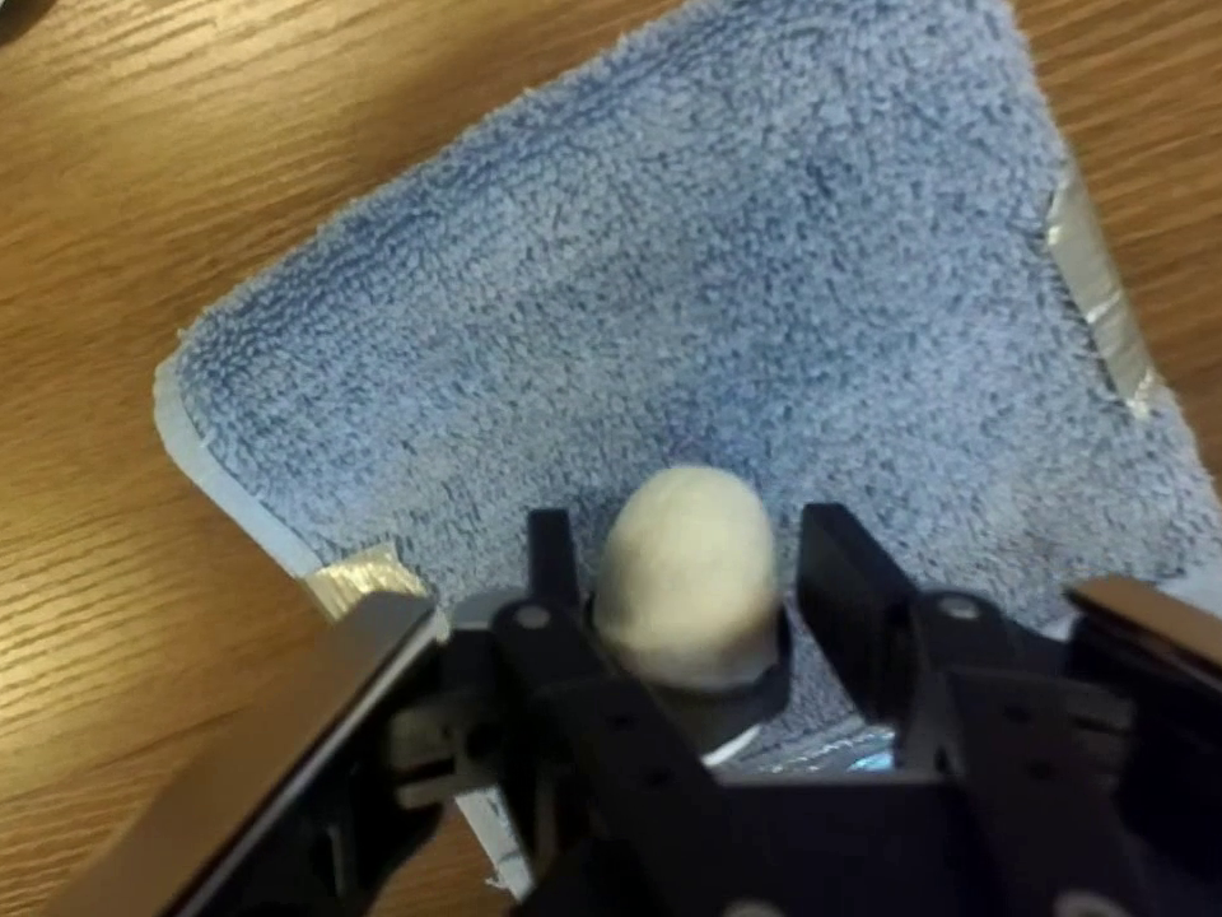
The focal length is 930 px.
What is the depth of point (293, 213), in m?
0.196
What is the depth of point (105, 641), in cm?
23.5
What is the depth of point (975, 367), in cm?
17.4
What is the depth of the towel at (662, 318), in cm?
17.6
